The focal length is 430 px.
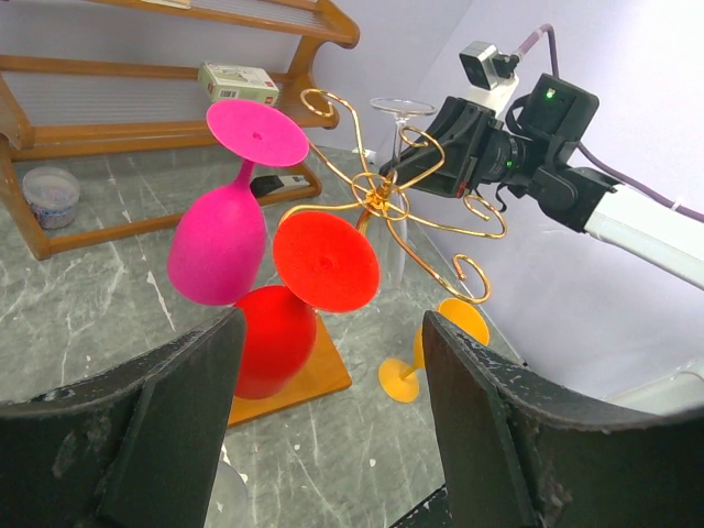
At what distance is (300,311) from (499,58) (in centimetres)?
33.1

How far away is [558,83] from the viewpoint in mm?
455

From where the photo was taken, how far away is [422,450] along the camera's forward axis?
0.612 m

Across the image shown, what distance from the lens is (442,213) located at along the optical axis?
1.001m

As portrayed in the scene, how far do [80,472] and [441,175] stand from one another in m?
0.456

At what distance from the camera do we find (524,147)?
0.496 meters

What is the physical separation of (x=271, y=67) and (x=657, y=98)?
64.8 centimetres

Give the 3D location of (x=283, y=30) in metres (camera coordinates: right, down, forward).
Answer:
(-0.095, -0.333, 0.602)

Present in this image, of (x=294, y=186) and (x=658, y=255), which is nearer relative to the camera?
(x=658, y=255)

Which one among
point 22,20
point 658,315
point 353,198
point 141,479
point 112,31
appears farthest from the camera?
point 353,198

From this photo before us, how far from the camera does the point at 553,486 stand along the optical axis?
0.064 meters

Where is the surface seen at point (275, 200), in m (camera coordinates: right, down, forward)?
(-0.138, -0.121, 0.790)

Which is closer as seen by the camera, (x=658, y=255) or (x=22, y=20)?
(x=658, y=255)

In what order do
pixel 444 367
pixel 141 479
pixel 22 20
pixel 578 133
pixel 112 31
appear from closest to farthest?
1. pixel 141 479
2. pixel 444 367
3. pixel 578 133
4. pixel 22 20
5. pixel 112 31

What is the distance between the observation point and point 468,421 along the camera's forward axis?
0.328ft

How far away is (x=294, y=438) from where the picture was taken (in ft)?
1.759

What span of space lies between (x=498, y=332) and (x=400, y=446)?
38.8 centimetres

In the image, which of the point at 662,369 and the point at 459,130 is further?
the point at 662,369

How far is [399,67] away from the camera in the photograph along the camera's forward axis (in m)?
0.937

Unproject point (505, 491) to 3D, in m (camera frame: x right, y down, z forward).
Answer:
(0.029, 0.041, 0.079)

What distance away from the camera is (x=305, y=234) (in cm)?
27.8

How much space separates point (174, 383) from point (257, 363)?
0.799 feet

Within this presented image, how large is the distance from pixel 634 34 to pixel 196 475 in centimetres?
87.8
